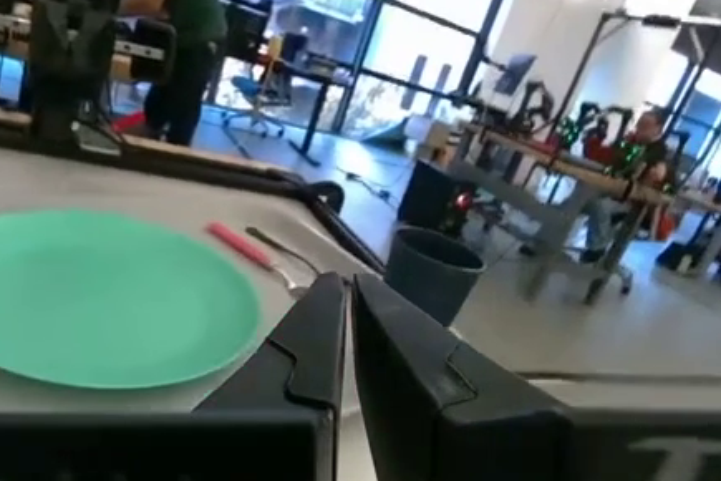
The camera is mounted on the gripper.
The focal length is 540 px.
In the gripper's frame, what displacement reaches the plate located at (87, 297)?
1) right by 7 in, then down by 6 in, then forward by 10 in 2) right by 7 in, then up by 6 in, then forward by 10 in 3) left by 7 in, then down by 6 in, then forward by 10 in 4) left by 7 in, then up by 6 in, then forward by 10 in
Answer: 3
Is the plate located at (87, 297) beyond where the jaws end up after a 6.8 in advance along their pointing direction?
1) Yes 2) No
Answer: 1
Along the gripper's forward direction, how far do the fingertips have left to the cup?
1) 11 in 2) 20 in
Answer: 1
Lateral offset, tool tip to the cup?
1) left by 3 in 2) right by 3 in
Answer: 2
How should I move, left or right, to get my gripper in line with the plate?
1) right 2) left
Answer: 2
